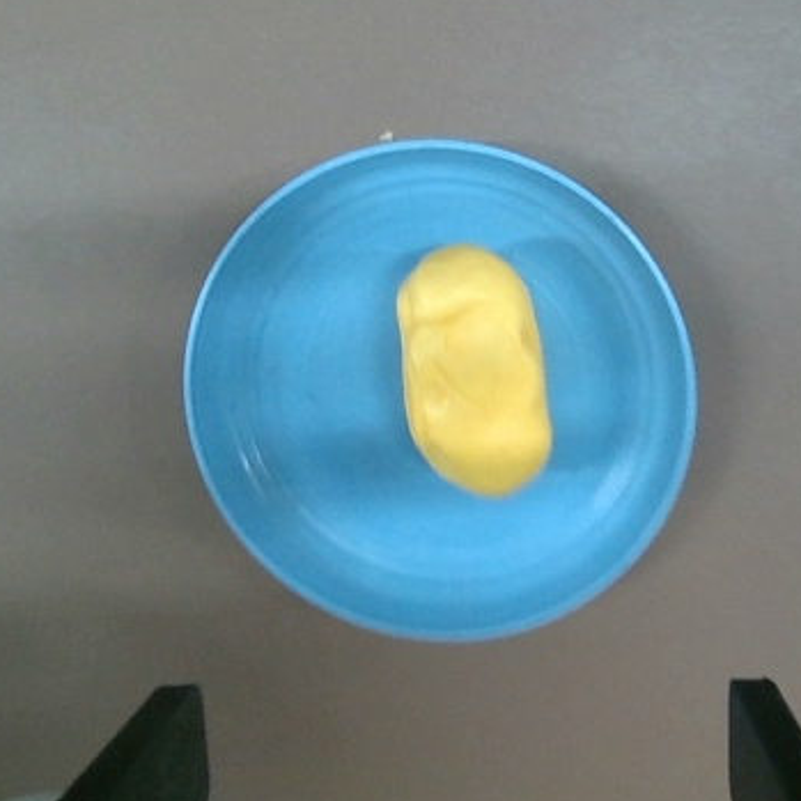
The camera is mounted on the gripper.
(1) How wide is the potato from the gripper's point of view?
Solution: Somewhere near 5.0 centimetres.
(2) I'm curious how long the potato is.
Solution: Best guess, 9.0 centimetres.
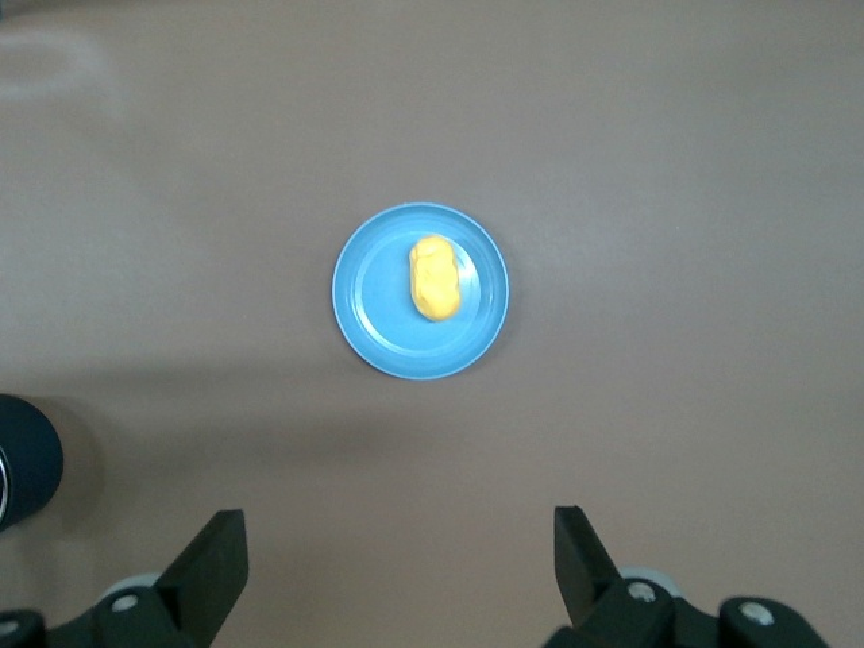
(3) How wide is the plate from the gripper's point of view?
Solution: Somewhere near 19.8 centimetres.
